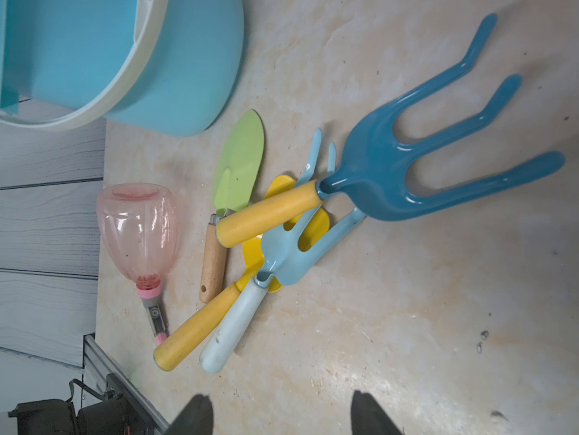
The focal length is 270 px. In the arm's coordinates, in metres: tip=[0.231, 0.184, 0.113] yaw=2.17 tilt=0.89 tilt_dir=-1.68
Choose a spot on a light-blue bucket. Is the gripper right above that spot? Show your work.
Light-blue bucket: at (60, 38)
Where the gripper would land: (394, 340)
Error right in the image ~ -0.152 m
Error up in the image ~ 0.178 m
Image right, in the arm's axes = (cos(yaw), sin(yaw)) = (cos(2.17), sin(2.17)) = (-0.564, 0.826)
Image up, in the arm's axes = (-sin(yaw), cos(yaw)) = (-0.826, -0.564)
Move = error right * image right + error up * image up = -0.152 * (-0.564, 0.826) + 0.178 * (-0.826, -0.564) = (-0.061, -0.226) m
Target = tip + move = (0.231, 0.184) + (-0.061, -0.226) = (0.170, -0.042) m
Distance to move = sqrt((-0.061)**2 + (-0.226)**2) = 0.234 m
Lined up (within 0.02 m)? 0.234 >= 0.02, so no
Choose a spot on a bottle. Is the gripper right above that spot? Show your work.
Bottle: at (135, 206)
Where the gripper would land: (394, 340)
Error right in the image ~ -0.249 m
Error up in the image ~ 0.098 m
Image right, in the arm's axes = (cos(yaw), sin(yaw)) = (cos(2.17), sin(2.17)) = (-0.564, 0.826)
Image up, in the arm's axes = (-sin(yaw), cos(yaw)) = (-0.826, -0.564)
Move = error right * image right + error up * image up = -0.249 * (-0.564, 0.826) + 0.098 * (-0.826, -0.564) = (0.059, -0.261) m
Target = tip + move = (0.231, 0.184) + (0.059, -0.261) = (0.290, -0.077) m
Distance to move = sqrt(0.059**2 + (-0.261)**2) = 0.268 m
Lined up (within 0.02 m)? 0.268 >= 0.02, so no
